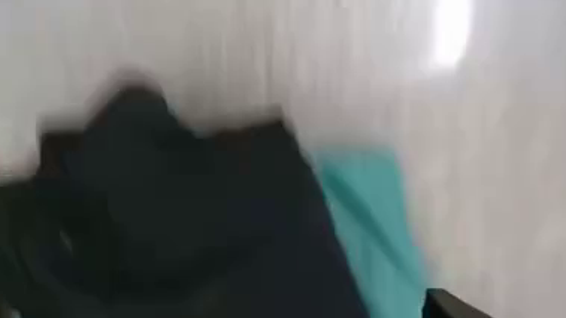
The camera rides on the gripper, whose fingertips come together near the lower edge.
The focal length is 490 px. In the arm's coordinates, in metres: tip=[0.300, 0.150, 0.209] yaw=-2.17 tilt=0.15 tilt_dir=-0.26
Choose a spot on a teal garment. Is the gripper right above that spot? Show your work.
Teal garment: pixel (359, 170)
Going straight down, the gripper lands at: (313, 211)
Offset right in the picture ≈ 0.026 m
Offset up in the picture ≈ 0.014 m
Picture right, in the arm's axes = (cos(yaw), sin(yaw)) = (cos(-2.17), sin(-2.17)) = (-0.564, -0.826)
Picture up, in the arm's axes = (-sin(yaw), cos(yaw)) = (0.826, -0.564)
Move = offset right · picture right + offset up · picture up = 0.026 · (-0.564, -0.826) + 0.014 · (0.826, -0.564) = (-0.003, -0.029) m
Target = tip + move = (0.300, 0.150) + (-0.003, -0.029) = (0.297, 0.121) m
Length of the move = √((-0.003)² + (-0.029)²) = 0.029 m
Lined up (within 0.02 m)? 0.029 ≥ 0.02, so no
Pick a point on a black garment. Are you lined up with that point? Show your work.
Black garment: pixel (176, 235)
Going straight down, the gripper lands at: (313, 211)
Offset right in the picture ≈ -0.065 m
Offset up in the picture ≈ -0.010 m
Picture right, in the arm's axes = (cos(yaw), sin(yaw)) = (cos(-2.17), sin(-2.17)) = (-0.564, -0.826)
Picture up, in the arm's axes = (-sin(yaw), cos(yaw)) = (0.826, -0.564)
Move = offset right · picture right + offset up · picture up = -0.065 · (-0.564, -0.826) + (-0.010) · (0.826, -0.564) = (0.028, 0.059) m
Target = tip + move = (0.300, 0.150) + (0.028, 0.059) = (0.328, 0.209) m
Length of the move = √(0.028² + 0.059²) = 0.065 m
Lined up (within 0.02 m)? 0.065 ≥ 0.02, so no
